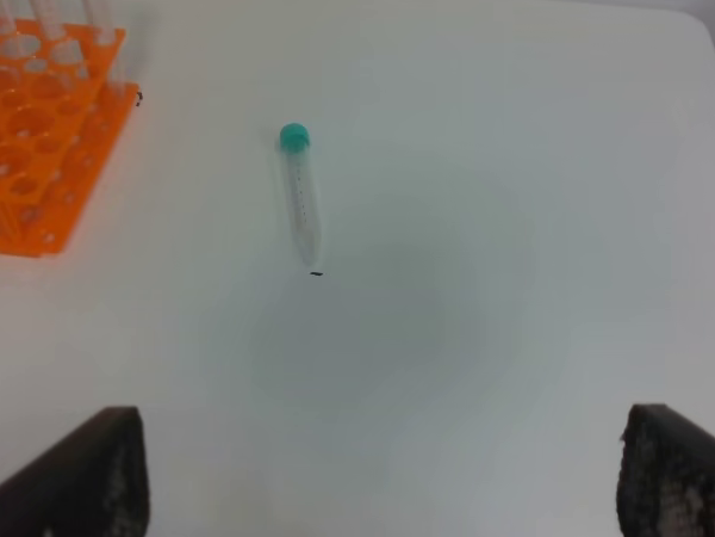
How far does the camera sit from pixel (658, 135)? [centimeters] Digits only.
57.3
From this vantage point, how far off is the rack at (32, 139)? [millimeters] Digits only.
460
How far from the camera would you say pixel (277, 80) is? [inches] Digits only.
23.6
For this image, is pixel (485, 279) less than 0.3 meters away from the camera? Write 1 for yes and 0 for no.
0
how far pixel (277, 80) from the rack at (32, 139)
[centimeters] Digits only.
20.9
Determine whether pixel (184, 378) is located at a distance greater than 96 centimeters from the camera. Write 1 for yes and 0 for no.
0
